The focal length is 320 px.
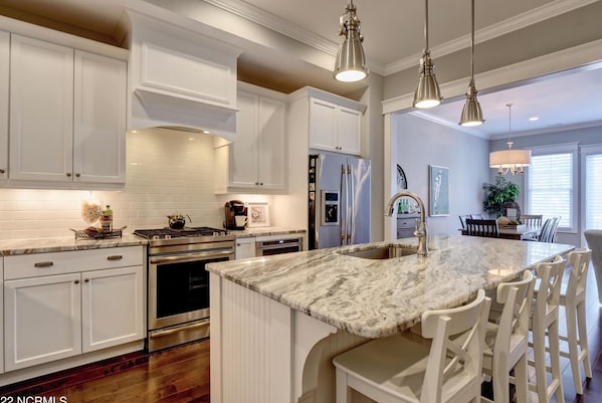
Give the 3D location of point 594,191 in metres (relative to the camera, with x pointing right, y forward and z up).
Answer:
(5.79, 6.42, 0.19)

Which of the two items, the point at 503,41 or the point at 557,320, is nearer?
the point at 557,320

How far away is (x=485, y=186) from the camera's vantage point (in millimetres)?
7638

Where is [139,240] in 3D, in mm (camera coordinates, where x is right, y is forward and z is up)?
(-1237, 2455, -302)

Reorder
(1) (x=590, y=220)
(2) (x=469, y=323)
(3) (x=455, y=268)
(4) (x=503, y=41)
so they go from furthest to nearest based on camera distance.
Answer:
1. (1) (x=590, y=220)
2. (4) (x=503, y=41)
3. (3) (x=455, y=268)
4. (2) (x=469, y=323)

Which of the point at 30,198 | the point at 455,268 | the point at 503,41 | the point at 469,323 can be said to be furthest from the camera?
the point at 503,41

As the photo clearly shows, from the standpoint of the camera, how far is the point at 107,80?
2536mm

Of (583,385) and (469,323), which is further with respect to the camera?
(583,385)

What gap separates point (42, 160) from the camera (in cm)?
230

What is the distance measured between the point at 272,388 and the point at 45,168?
88.5 inches

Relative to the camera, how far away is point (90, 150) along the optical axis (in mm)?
2480

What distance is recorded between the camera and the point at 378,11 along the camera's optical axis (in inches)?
111

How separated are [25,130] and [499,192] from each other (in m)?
8.28

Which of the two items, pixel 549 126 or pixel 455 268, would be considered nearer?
pixel 455 268

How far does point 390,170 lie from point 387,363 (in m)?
3.08

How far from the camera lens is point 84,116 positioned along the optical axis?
2.45m

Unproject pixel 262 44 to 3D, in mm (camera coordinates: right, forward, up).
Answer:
(-341, 2901, 1398)

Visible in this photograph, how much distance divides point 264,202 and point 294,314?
275cm

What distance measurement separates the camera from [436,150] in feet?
20.2

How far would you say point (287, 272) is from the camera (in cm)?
147

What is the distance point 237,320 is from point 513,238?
4.55m

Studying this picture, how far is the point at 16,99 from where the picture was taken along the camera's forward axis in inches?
87.2

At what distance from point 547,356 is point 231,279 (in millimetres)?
2577
